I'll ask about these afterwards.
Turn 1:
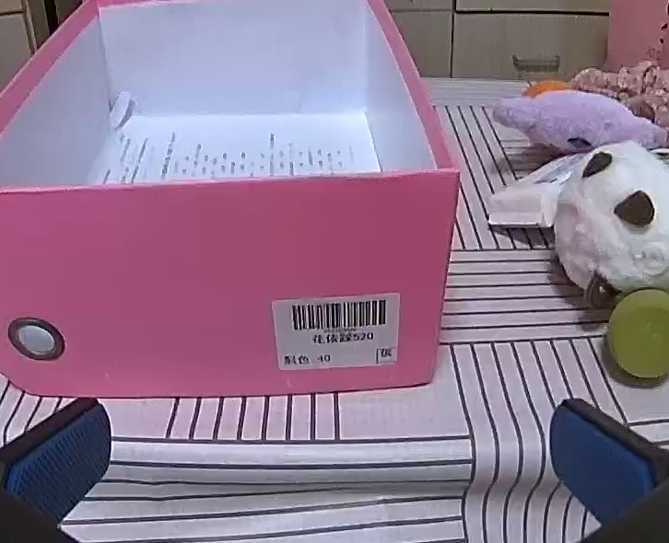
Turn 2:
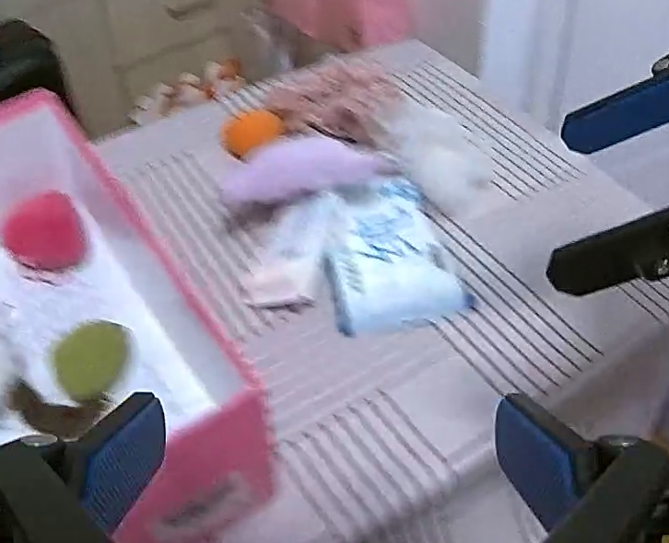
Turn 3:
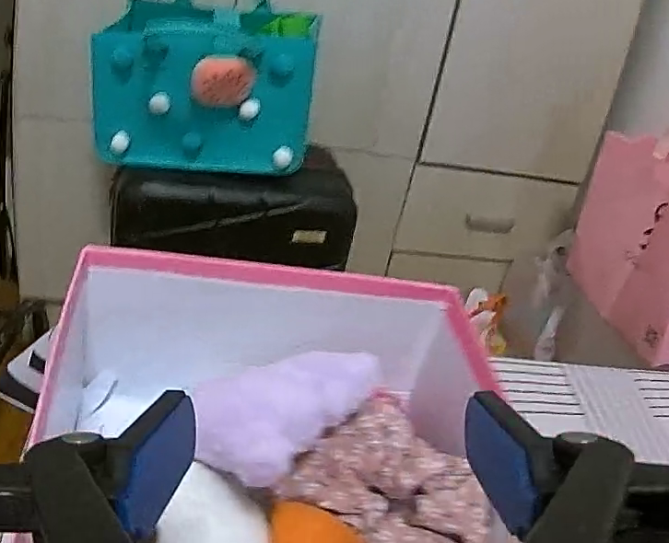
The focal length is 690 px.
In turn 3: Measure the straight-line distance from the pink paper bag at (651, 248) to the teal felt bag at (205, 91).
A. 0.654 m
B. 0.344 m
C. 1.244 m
A
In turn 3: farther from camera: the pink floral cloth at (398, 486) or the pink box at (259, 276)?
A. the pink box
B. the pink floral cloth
A
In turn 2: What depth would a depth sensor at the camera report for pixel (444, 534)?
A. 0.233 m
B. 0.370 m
B
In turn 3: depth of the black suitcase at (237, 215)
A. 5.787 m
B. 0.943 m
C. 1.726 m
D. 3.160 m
B
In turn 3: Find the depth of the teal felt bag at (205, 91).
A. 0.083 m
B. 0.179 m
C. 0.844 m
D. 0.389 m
C
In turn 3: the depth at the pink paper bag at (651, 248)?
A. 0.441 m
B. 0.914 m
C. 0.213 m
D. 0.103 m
B
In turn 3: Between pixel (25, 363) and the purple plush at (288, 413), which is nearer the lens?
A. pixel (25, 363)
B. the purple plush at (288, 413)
B
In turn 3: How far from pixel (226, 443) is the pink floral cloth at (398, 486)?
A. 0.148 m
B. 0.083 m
B
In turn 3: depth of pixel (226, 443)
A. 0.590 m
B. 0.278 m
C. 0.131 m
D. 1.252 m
B
